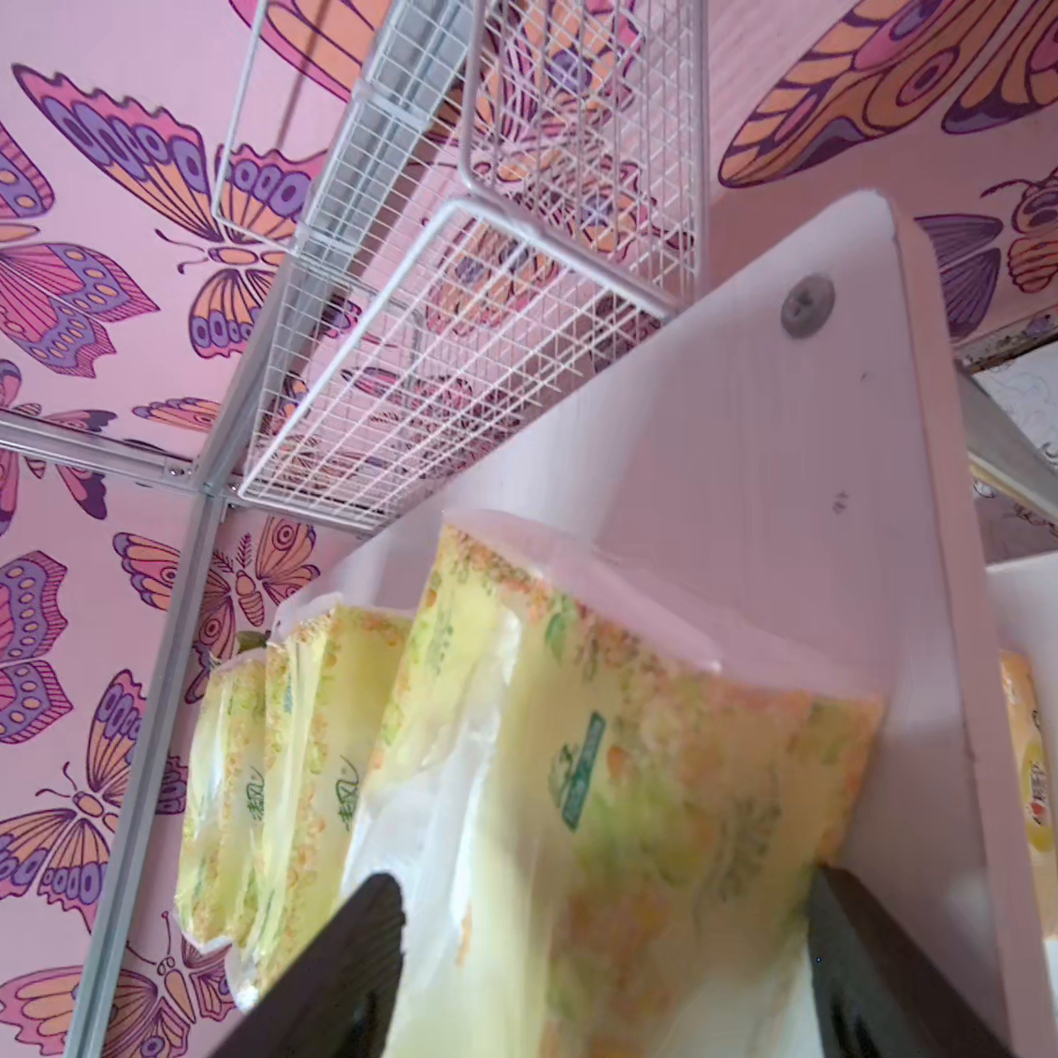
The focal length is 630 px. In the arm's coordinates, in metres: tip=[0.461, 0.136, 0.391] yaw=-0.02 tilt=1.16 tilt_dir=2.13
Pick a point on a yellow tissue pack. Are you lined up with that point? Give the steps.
Yellow tissue pack: at (599, 1003)
Spot straight below the gripper: (609, 910)
Offset right in the picture ≈ 0.002 m
Offset up in the picture ≈ -0.010 m
Picture right, in the arm's axes = (cos(yaw), sin(yaw)) = (cos(-0.02), sin(-0.02)) = (1.000, -0.020)
Picture up, in the arm's axes = (-sin(yaw), cos(yaw)) = (0.020, 1.000)
Move = offset right * picture right + offset up * picture up = 0.002 * (1.000, -0.020) + (-0.010) * (0.020, 1.000) = (0.002, -0.010) m
New position = tip + move = (0.461, 0.136) + (0.002, -0.010) = (0.463, 0.126) m
Length of the move = sqrt(0.002^2 + (-0.010)^2) = 0.010 m
Lined up (within 0.02 m)? 0.010 < 0.02, so yes
